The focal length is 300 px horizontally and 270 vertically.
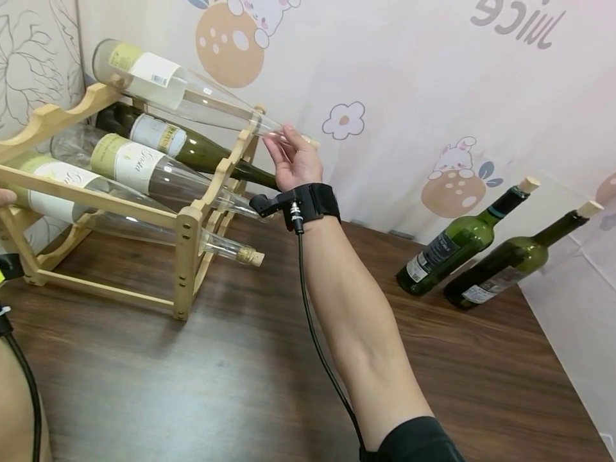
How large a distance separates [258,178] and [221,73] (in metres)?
0.215

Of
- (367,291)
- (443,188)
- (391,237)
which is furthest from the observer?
(391,237)

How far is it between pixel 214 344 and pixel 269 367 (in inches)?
3.55

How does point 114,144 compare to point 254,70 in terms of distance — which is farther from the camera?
point 254,70

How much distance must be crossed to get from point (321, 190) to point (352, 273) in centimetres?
13.0

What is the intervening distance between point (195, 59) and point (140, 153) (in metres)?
0.256

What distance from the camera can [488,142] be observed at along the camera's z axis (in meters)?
0.591

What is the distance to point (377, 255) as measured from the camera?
72.3 centimetres

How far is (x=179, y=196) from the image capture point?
1.699ft

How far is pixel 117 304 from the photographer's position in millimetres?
434

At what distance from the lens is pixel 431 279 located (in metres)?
0.630

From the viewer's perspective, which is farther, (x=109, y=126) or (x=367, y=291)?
(x=109, y=126)

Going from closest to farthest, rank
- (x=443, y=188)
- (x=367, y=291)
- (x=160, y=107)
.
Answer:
1. (x=367, y=291)
2. (x=160, y=107)
3. (x=443, y=188)

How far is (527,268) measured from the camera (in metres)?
0.562

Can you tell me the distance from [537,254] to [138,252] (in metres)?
0.697

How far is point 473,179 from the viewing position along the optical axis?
0.649m

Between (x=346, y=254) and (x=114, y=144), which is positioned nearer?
(x=346, y=254)

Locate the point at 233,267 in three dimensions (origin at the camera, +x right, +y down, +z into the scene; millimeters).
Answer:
(-136, 75, 539)

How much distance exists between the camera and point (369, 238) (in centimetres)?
76.8

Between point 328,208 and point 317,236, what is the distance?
5.0cm

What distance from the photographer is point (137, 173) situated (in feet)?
1.331

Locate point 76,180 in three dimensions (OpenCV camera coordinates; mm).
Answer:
(-268, -65, 335)

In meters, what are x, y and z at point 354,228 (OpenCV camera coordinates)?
(0.124, -0.006, 0.806)
